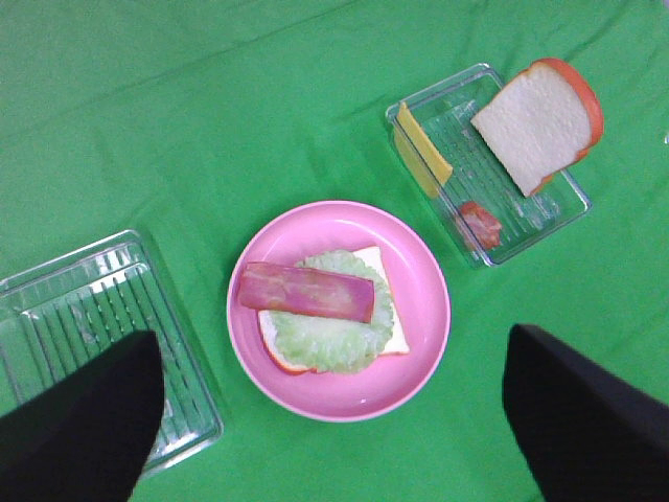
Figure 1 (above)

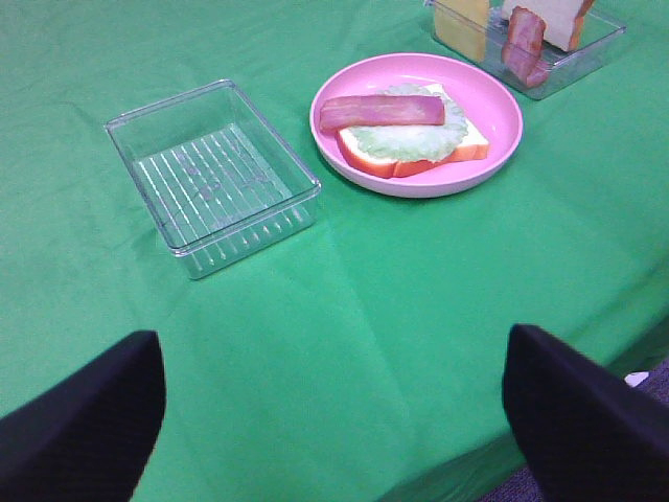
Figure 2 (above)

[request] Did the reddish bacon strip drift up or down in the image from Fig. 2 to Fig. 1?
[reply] Down
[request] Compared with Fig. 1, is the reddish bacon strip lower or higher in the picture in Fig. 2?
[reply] Higher
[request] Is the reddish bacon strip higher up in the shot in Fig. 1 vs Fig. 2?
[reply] No
